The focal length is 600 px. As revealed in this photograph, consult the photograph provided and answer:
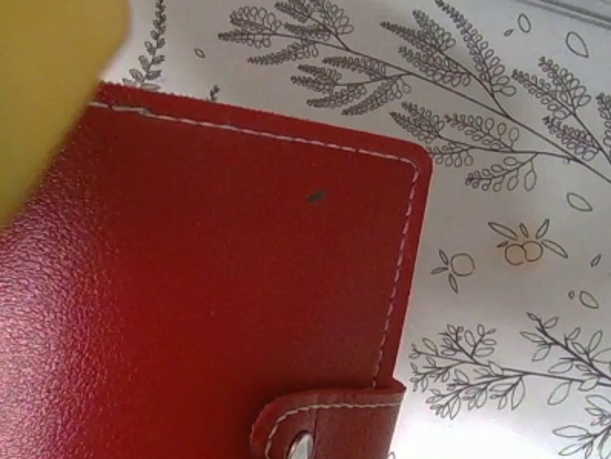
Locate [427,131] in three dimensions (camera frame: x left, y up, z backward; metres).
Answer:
(-0.030, 0.024, -0.152)

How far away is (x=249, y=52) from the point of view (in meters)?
0.16

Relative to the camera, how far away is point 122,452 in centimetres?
9.4

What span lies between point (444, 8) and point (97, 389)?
11.9 centimetres

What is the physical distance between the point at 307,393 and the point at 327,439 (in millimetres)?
11

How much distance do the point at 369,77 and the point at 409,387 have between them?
79 millimetres

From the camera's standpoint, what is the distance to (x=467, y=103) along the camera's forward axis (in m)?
0.15

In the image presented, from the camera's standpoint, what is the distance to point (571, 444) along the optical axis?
14.7 centimetres

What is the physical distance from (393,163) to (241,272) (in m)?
0.03

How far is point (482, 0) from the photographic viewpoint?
0.493 ft

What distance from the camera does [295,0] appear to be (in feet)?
0.51

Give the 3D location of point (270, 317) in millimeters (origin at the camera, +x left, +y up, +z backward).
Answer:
(6, -15, -99)

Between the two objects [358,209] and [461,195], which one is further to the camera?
[461,195]

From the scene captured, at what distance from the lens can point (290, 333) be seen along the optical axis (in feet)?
0.33

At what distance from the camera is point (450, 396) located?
0.15 m

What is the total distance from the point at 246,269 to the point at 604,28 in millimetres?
108

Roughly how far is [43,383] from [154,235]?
29 millimetres

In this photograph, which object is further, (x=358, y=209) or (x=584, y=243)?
(x=584, y=243)

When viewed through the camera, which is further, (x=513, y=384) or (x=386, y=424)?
(x=513, y=384)

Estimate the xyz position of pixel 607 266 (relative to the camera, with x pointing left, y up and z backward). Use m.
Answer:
(-0.072, -0.009, -0.147)

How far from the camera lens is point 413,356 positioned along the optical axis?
0.499 feet
